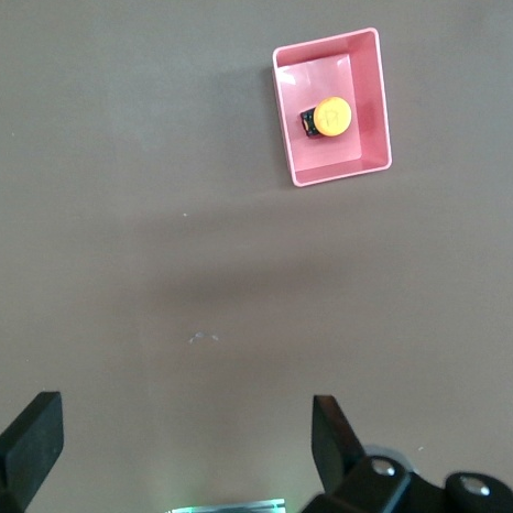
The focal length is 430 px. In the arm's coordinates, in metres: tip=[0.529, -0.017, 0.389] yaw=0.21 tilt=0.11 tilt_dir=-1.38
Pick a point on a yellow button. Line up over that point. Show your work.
Yellow button: pixel (333, 111)
Spot straight below the gripper: (208, 228)
Offset right in the picture ≈ 0.132 m
Offset up in the picture ≈ 0.135 m
Picture right, in the arm's axes = (cos(yaw), sin(yaw)) = (cos(0.21), sin(0.21)) = (0.978, 0.208)
Picture up, in the arm's axes = (-sin(yaw), cos(yaw)) = (-0.208, 0.978)
Move = offset right × picture right + offset up × picture up = 0.132 × (0.978, 0.208) + 0.135 × (-0.208, 0.978) = (0.101, 0.159) m
Target = tip + move = (0.529, -0.017) + (0.101, 0.159) = (0.630, 0.142) m
Length of the move = √(0.101² + 0.159²) = 0.188 m
Lined up already (within 0.02 m)? 0.188 ≥ 0.02, so no
